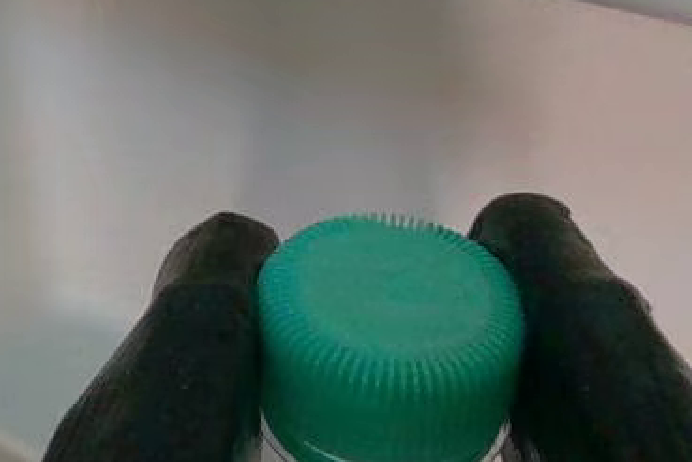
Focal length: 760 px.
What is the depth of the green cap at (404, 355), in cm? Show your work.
Physical size: about 2.5 cm
Edge pixels: (265, 355), (518, 355)
Apparent size = 518 - 265 = 253 px
Depth = focal length * physical size / apparent size = 760 * 2.5 / 253 = 7.5 cm
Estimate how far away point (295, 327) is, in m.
0.076
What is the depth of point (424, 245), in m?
0.088
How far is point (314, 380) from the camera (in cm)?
7.3
